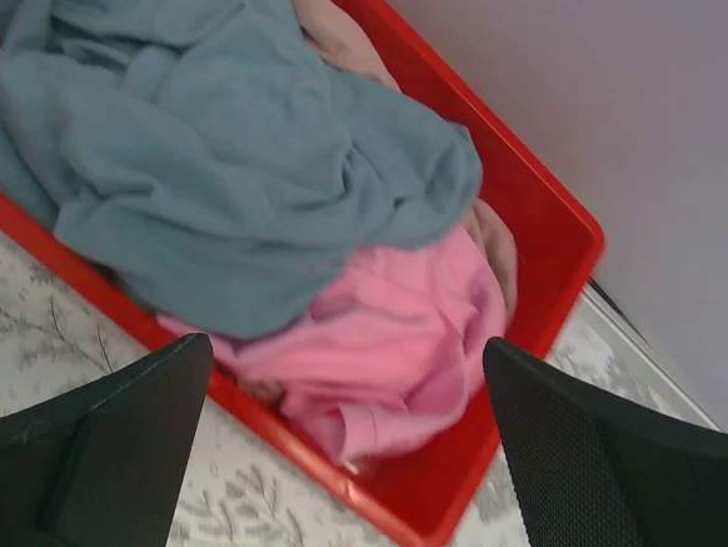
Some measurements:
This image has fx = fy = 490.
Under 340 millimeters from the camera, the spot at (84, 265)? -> yep
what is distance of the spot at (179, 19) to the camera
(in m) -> 0.315 meters
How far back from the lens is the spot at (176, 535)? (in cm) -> 30.4 centimeters
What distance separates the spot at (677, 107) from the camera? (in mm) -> 338 millimeters
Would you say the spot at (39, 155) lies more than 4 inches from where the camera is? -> yep
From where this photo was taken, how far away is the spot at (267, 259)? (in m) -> 0.263 meters
